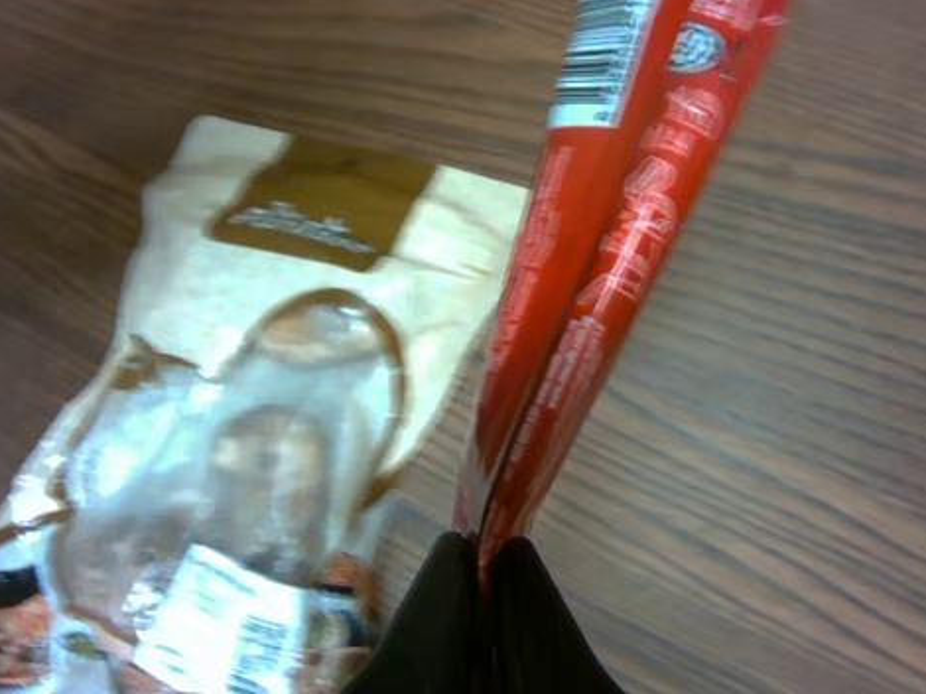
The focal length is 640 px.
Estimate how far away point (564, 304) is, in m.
0.090
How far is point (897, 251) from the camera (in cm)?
23.1
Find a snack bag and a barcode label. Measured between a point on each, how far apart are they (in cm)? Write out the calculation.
Snack bag: pixel (168, 576), depth ≈ 20.0 cm
Barcode label: pixel (225, 637), depth ≈ 19.2 cm
Gap across the image ≈ 2.6 cm
Depth gap = 20.0 − 19.2 = 0.8 cm
Distance = √(gap across the image² + depth gap²) = √(2.6² + 0.8²) = 2.7 cm
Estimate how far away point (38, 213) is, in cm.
27.8
